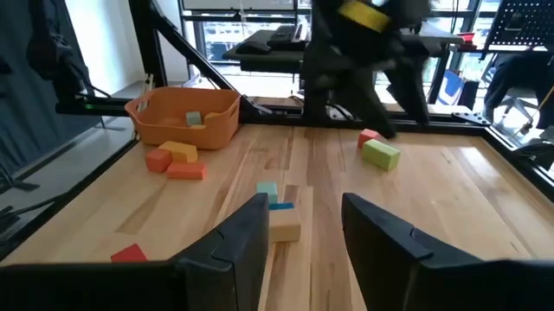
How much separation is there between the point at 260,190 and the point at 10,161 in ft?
7.265

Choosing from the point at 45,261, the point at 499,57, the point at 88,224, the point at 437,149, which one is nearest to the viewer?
the point at 45,261

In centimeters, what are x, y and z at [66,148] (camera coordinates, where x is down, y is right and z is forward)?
(-6.4, -167.8, 216.7)

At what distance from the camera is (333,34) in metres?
0.315

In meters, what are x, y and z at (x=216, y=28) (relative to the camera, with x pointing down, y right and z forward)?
(-1.441, -0.743, 3.155)

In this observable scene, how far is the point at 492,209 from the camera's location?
41.3 cm

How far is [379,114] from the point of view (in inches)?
11.46

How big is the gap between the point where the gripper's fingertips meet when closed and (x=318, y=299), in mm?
227

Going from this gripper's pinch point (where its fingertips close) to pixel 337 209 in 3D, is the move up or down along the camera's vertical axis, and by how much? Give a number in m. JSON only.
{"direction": "down", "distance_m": 0.059}

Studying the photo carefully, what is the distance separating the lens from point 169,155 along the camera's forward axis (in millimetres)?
486

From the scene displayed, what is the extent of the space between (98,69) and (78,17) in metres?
0.468

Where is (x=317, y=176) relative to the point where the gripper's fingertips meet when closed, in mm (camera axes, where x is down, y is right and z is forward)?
(16, 47, 368)

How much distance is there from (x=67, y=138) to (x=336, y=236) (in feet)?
8.357

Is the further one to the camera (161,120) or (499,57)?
(499,57)

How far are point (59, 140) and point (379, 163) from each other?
2.471 m

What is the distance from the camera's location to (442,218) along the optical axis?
15.58 inches

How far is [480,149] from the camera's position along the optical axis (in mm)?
566

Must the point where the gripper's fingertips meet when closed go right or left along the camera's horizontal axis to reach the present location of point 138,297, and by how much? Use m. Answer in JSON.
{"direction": "left", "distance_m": 0.030}

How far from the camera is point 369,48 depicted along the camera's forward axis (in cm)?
29.7

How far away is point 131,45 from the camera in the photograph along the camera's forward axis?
3153mm

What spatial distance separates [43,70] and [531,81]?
3005 millimetres

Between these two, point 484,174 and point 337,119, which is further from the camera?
point 337,119

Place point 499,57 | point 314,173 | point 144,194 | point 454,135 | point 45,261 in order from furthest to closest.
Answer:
point 499,57 → point 454,135 → point 314,173 → point 144,194 → point 45,261

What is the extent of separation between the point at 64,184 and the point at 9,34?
96.8 centimetres

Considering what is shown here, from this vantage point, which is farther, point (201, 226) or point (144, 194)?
point (144, 194)

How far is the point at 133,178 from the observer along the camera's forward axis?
0.468 metres

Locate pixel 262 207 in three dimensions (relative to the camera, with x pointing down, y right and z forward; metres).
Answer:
(0.016, -0.007, 0.091)
